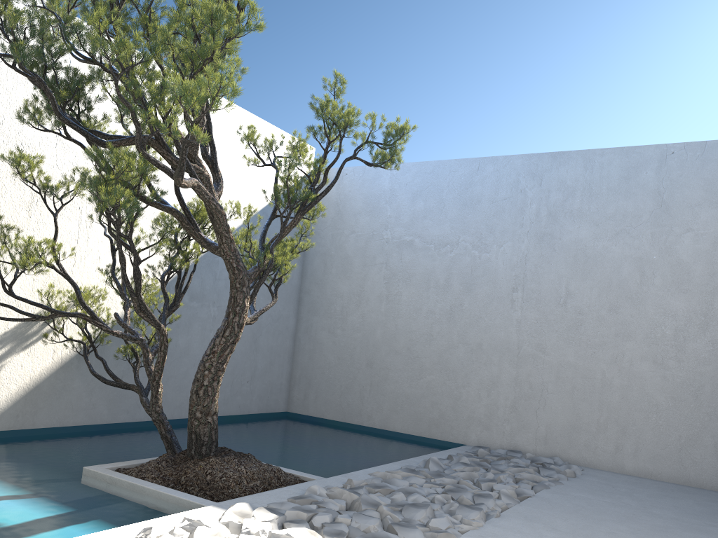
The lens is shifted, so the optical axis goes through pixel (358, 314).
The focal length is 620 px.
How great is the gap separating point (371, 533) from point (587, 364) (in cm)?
326

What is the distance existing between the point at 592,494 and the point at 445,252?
2.75m

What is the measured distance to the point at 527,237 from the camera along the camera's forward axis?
224 inches

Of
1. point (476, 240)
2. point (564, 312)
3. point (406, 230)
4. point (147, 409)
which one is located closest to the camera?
point (147, 409)

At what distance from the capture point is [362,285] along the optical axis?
656 cm

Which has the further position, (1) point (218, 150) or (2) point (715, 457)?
(1) point (218, 150)

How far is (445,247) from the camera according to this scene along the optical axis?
6105 millimetres

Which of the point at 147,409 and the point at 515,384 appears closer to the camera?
the point at 147,409

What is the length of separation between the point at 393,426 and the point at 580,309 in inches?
83.7

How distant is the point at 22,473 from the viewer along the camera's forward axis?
11.1 feet

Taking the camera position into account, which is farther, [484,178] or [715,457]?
[484,178]

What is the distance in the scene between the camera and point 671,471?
4.91 meters

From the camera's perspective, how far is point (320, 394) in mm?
6719

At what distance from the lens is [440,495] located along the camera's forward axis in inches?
139

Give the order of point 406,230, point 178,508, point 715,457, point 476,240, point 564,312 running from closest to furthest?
point 178,508 → point 715,457 → point 564,312 → point 476,240 → point 406,230

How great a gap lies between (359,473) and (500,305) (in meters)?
2.42

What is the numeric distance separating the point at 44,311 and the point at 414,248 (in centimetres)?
342

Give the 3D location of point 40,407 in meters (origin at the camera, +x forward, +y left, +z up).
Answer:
(4.47, 2.30, -0.67)

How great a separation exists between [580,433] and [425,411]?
4.76ft

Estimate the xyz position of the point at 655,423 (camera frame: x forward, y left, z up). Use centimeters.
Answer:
(500, -239, -88)

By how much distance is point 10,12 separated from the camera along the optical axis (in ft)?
8.93

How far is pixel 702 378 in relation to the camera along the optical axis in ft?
15.9

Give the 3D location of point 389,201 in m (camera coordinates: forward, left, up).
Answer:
(6.49, -0.32, 1.18)
